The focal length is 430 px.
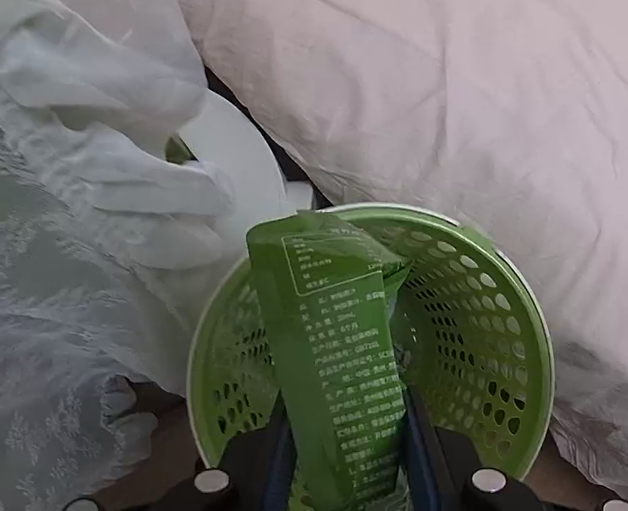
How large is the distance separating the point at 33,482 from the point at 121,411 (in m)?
0.24

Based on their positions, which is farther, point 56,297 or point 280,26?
point 280,26

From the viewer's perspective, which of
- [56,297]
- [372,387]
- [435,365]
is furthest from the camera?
[435,365]

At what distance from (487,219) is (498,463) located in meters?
0.20

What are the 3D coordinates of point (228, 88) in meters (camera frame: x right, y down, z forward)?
(-0.092, -0.177, 0.428)

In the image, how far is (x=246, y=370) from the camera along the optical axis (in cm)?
39.5

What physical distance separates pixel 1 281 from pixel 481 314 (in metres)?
0.36

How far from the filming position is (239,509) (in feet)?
0.23

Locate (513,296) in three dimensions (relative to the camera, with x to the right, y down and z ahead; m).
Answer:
(0.143, 0.028, 0.287)

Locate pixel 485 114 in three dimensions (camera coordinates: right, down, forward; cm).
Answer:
(13.7, -11.8, 32.1)

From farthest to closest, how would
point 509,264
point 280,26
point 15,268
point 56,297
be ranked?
point 280,26
point 509,264
point 56,297
point 15,268

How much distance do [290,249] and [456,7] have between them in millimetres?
338

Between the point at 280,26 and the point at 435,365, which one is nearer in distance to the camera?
the point at 280,26

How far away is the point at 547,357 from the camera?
0.891 ft

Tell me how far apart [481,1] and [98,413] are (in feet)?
2.30

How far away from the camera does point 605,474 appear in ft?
1.41

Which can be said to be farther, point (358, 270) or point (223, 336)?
point (223, 336)

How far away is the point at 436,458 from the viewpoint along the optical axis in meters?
0.08

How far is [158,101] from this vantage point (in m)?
0.15

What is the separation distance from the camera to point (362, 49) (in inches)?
13.17

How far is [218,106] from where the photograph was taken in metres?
0.42

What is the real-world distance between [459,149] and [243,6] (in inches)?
9.30

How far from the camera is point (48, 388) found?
42.4 cm
